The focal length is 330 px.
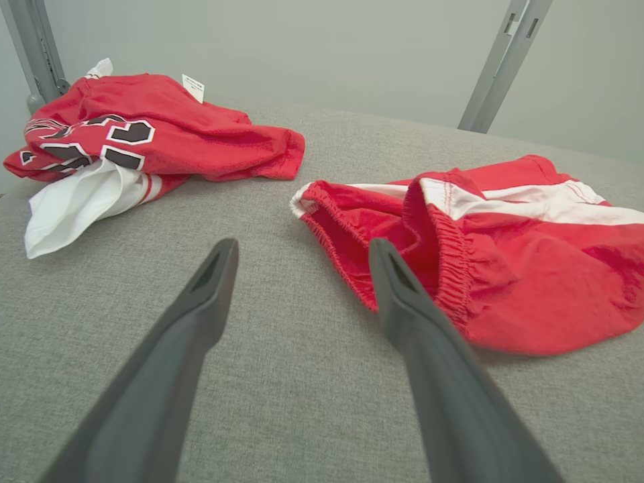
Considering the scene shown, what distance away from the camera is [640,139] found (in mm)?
803

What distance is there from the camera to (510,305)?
0.709ft

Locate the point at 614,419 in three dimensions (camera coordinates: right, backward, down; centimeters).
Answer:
(17.6, -20.4, 10.7)

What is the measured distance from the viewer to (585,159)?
47.9 cm

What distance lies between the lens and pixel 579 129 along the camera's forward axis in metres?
0.791

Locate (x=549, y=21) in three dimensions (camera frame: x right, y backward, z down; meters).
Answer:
(0.455, -0.653, -0.439)

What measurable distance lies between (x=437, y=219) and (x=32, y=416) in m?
0.245

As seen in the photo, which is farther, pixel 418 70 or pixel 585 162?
pixel 418 70

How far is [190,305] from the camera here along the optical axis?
76mm

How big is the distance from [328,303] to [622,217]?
27.2cm

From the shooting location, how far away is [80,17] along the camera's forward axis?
0.637 metres

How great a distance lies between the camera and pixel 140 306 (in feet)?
0.649

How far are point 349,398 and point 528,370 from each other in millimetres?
118

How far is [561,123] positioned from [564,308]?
75.4cm

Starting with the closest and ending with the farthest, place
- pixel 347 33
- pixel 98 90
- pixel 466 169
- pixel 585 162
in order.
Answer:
pixel 98 90 → pixel 466 169 → pixel 585 162 → pixel 347 33

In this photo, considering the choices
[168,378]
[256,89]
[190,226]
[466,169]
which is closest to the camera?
[168,378]

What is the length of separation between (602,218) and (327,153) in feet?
0.832

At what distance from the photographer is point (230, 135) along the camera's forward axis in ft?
0.918

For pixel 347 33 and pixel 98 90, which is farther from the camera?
pixel 347 33

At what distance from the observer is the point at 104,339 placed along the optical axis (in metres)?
0.182

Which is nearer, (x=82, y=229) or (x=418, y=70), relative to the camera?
(x=82, y=229)

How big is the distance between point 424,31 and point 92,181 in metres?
0.701

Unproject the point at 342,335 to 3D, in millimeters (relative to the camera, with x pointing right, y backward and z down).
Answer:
(13, -209, 59)
